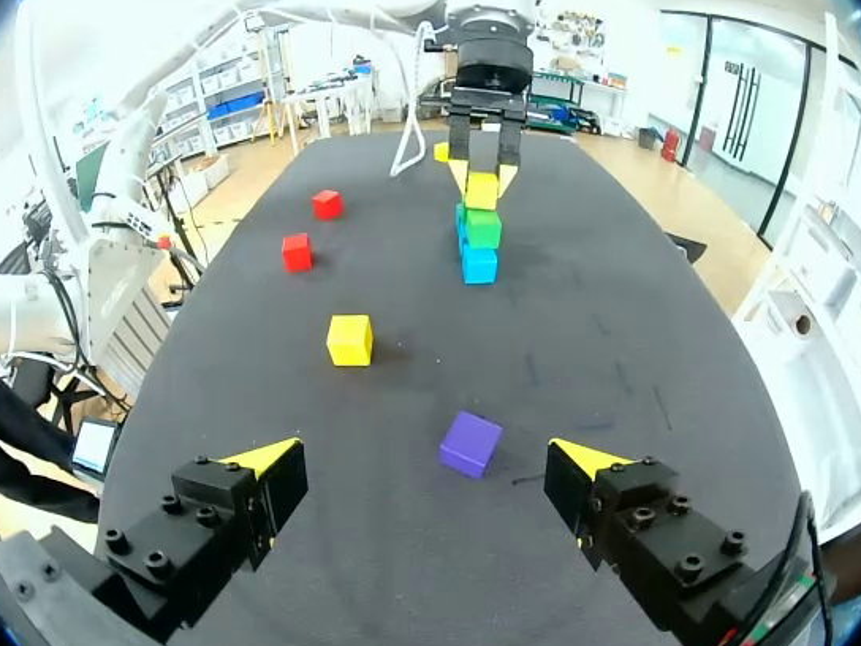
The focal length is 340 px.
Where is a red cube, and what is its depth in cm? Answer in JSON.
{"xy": [326, 203], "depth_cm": 41.7}
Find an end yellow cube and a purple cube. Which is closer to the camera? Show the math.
End yellow cube: at (352, 338), depth: about 24.9 cm
Purple cube: at (470, 440), depth: about 19.3 cm
Comparison: 19.3 < 24.9
Closer to the camera: purple cube
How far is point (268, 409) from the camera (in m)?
0.239
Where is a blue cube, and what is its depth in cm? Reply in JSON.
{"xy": [478, 260], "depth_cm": 31.9}
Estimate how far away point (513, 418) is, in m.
0.235
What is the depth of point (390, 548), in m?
0.173
